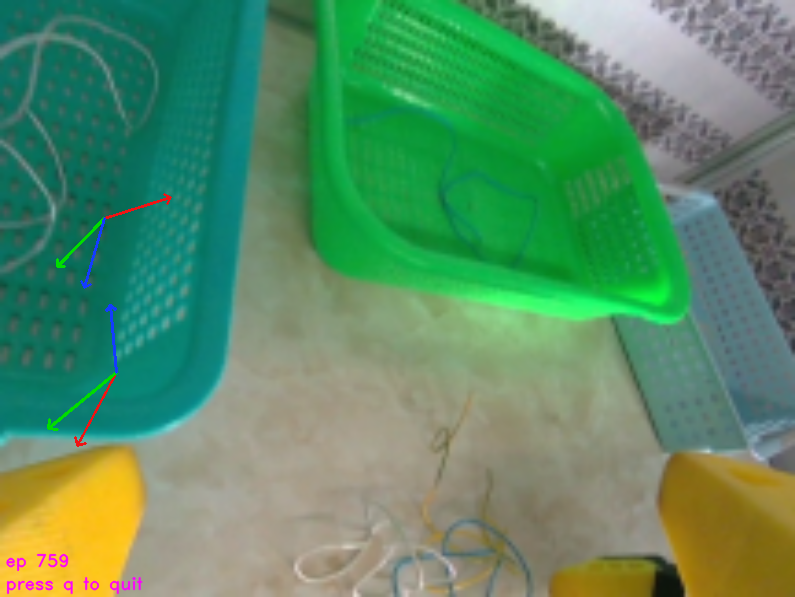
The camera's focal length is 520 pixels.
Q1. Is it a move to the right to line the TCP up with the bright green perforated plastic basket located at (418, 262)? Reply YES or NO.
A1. YES

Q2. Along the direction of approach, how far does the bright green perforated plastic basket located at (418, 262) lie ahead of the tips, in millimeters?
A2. 199

